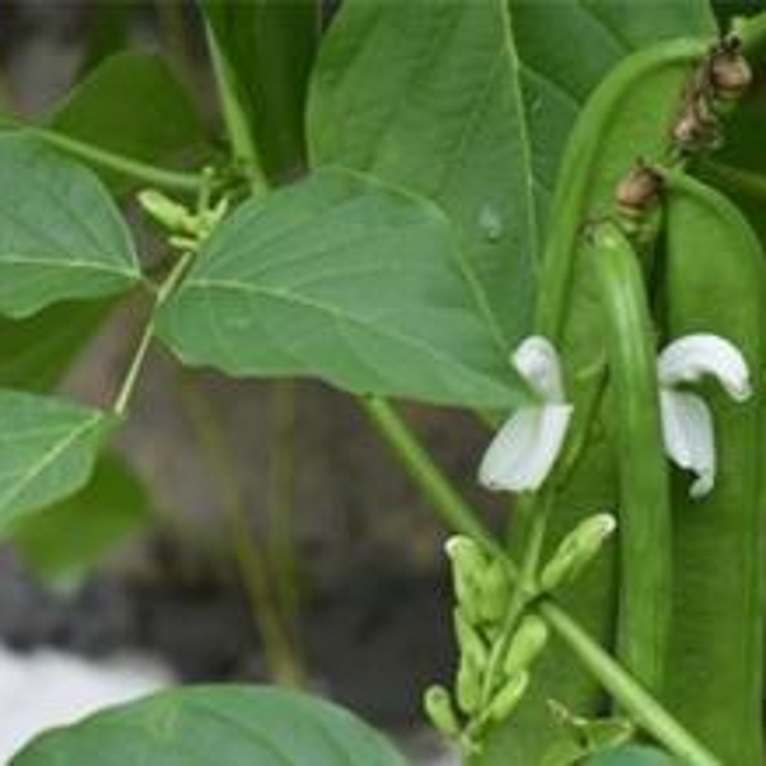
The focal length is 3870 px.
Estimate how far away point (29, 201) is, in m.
0.909
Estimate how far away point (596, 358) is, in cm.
91.4
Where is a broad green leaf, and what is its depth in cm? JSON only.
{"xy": [341, 295], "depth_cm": 85.2}
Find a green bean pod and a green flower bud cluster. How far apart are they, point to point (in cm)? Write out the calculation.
Green bean pod: at (638, 463), depth ≈ 89.0 cm
Green flower bud cluster: at (501, 631), depth ≈ 87.8 cm
Gap across the image ≈ 4.9 cm
Depth gap = 89.0 − 87.8 = 1.2 cm
Distance = √(gap across the image² + depth gap²) = √(4.9² + 1.2²) = 5.0 cm
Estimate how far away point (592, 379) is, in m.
0.905
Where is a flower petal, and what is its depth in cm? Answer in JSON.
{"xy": [690, 435], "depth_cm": 91.4}
